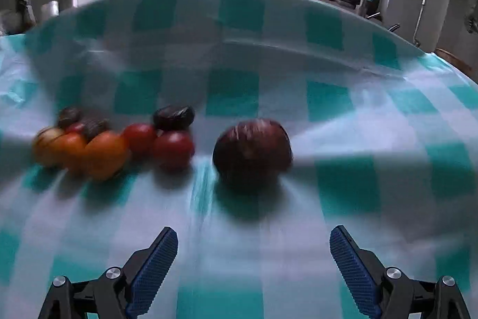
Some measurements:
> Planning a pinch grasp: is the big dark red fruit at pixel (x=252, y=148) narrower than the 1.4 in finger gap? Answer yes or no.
no
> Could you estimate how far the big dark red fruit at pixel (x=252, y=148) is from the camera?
15.7 cm
